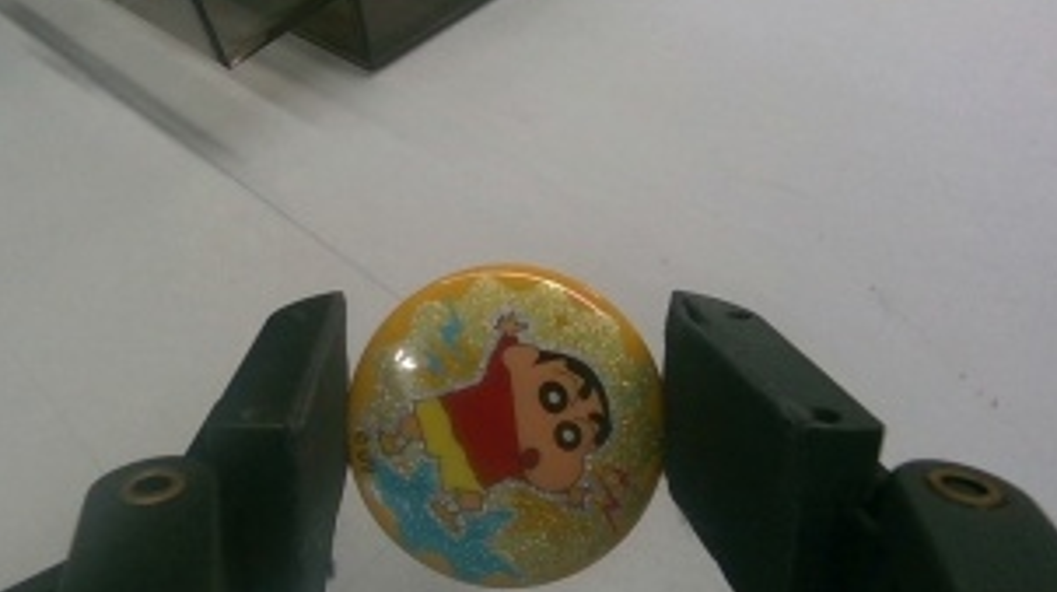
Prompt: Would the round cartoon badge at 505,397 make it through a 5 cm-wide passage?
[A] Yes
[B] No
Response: [A]

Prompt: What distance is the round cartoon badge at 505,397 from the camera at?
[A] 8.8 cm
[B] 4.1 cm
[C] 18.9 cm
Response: [A]

